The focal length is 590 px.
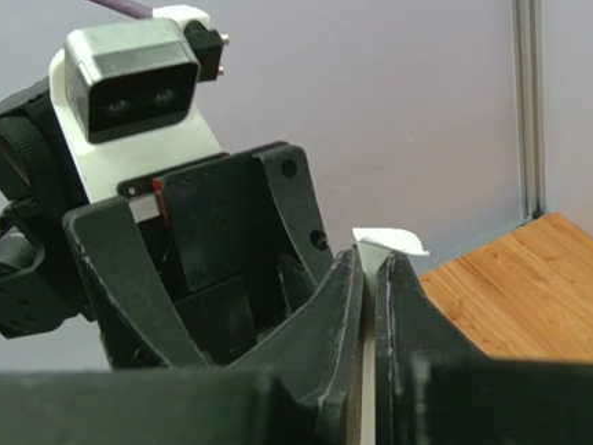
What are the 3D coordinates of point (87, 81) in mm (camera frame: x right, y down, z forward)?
(-74, -50, 220)

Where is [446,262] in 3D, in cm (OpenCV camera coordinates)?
(27.2, 7.2, 104.9)

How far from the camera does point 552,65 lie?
0.85 m

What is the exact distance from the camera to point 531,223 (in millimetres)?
1001

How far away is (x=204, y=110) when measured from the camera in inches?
31.14

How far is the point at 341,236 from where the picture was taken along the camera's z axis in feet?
3.14

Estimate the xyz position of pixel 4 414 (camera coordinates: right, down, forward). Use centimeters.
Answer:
(-1.6, 1.1, 3.6)

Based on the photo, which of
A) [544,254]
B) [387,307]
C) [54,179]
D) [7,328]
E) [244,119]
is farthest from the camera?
[544,254]

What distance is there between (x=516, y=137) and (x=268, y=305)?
82.6 cm

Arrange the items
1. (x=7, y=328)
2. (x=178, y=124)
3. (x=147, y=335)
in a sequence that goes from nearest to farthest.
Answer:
(x=147, y=335)
(x=178, y=124)
(x=7, y=328)

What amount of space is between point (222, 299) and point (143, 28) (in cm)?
11.3

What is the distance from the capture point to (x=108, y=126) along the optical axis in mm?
244

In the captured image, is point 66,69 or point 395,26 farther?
point 395,26

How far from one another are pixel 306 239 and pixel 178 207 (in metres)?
0.05

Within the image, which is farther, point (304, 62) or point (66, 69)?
point (304, 62)

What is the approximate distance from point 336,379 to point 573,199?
97.7cm

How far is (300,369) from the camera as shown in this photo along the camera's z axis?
79 millimetres

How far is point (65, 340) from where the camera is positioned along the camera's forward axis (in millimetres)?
875

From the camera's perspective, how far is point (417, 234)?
1.01 meters

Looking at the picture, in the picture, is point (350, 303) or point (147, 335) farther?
point (147, 335)

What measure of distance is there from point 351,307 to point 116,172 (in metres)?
0.17

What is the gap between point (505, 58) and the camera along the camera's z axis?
2.928 ft

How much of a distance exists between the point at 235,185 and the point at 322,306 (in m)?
0.16
